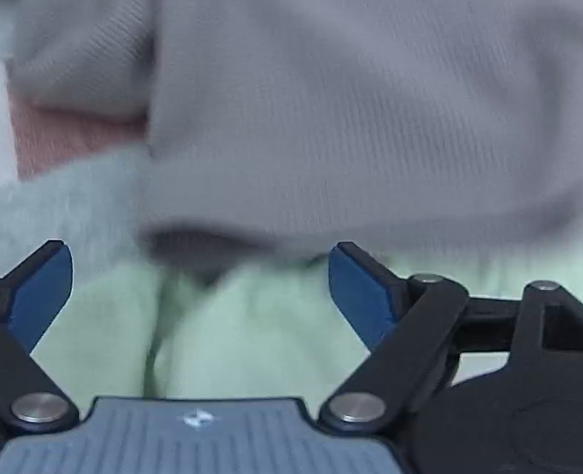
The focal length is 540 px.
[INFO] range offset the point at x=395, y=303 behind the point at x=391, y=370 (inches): 1.3
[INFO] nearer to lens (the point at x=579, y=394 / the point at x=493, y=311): point at x=579, y=394
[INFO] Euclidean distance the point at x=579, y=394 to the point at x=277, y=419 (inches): 1.7
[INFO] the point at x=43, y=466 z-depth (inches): 2.1
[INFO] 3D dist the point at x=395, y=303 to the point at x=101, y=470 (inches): 2.8
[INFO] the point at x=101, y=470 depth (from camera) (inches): 2.1
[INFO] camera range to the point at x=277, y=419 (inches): 2.6
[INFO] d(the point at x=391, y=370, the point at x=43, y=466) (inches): 1.9
